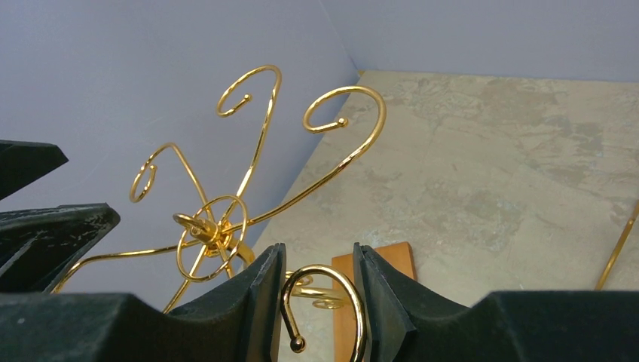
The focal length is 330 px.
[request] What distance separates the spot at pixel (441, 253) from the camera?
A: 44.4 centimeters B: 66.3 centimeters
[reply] A: 44.4 centimeters
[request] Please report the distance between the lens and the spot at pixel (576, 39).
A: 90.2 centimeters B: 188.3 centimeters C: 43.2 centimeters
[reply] C: 43.2 centimeters
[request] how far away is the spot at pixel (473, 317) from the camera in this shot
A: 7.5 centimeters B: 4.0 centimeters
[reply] B: 4.0 centimeters
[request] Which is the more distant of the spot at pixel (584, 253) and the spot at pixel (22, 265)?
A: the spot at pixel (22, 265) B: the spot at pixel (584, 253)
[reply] B: the spot at pixel (584, 253)
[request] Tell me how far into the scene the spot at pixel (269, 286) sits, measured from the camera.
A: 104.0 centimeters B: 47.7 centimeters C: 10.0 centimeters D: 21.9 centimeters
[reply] C: 10.0 centimeters
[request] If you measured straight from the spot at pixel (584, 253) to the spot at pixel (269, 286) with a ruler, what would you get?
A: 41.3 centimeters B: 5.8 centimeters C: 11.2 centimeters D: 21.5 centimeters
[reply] A: 41.3 centimeters
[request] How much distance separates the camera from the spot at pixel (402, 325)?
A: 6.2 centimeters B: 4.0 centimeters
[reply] A: 6.2 centimeters
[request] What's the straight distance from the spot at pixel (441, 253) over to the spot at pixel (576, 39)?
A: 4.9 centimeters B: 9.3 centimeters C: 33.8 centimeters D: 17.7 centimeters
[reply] C: 33.8 centimeters
